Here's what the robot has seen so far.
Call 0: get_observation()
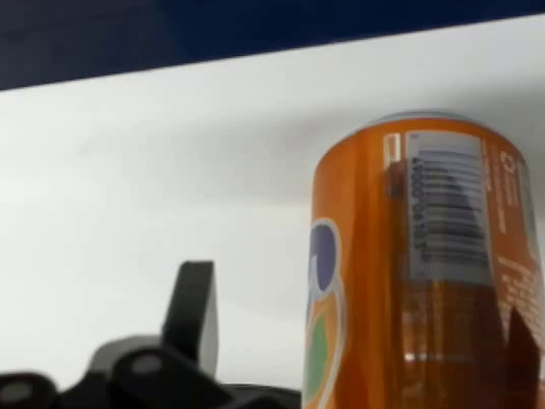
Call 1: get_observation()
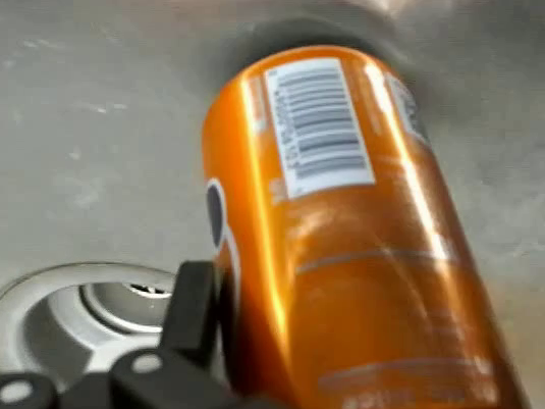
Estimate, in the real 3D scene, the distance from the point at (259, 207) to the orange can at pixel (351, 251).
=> approx 2.3 cm
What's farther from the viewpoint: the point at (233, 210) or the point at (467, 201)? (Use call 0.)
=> The point at (233, 210) is more distant.
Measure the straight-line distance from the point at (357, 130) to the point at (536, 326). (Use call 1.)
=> Close to 13.8 cm.
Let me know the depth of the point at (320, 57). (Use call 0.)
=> It's 17.0 cm away.
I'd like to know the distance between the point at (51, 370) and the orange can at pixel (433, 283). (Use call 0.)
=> Approximately 25.2 cm.
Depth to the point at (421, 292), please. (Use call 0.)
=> Roughly 15.7 cm.
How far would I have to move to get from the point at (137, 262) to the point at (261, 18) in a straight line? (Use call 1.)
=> It's about 10.4 cm.
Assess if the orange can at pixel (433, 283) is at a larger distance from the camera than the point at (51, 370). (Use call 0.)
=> No.
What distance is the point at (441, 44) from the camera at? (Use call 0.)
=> Depth: 16.5 cm.
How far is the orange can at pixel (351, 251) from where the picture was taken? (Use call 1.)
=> Estimated at 13.9 cm.
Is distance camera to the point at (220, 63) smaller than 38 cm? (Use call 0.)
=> Yes.
